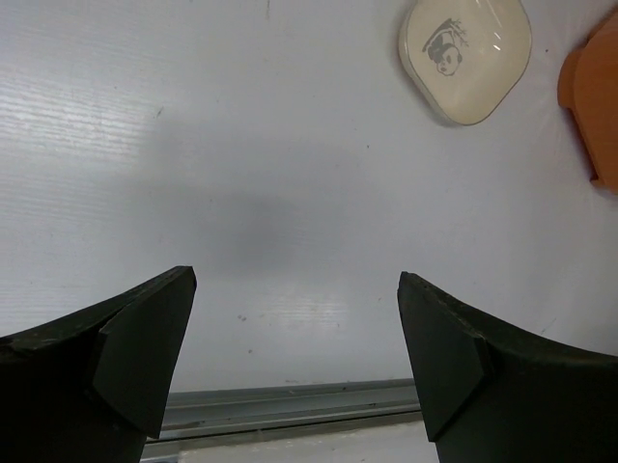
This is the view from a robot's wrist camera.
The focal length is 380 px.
* **point <82, 115> vs point <251, 249> nearer:** point <82, 115>
* **the cream plate at <465, 50>/point <449, 350> closer to camera:** point <449, 350>
* **extra camera distance point <187, 378> compared to point <91, 261> (centimeters):** 5.8
* **point <234, 397> camera range (centimeters):** 41.2
